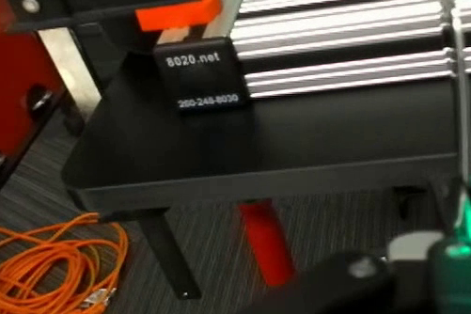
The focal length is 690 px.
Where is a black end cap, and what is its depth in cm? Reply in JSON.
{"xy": [202, 76], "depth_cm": 32.7}
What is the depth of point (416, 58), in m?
0.317
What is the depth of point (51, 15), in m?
0.340
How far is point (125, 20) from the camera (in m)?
0.366
